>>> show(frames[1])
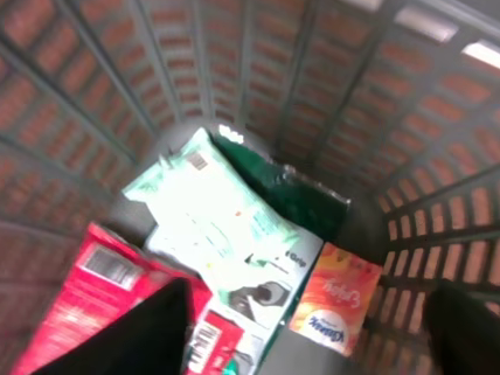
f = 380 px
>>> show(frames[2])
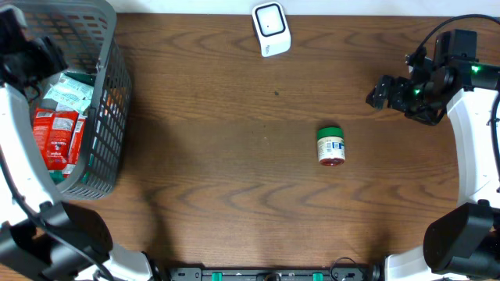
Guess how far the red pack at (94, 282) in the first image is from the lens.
273 mm.
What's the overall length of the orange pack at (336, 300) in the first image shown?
75 mm.
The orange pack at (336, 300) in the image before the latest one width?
53 mm.
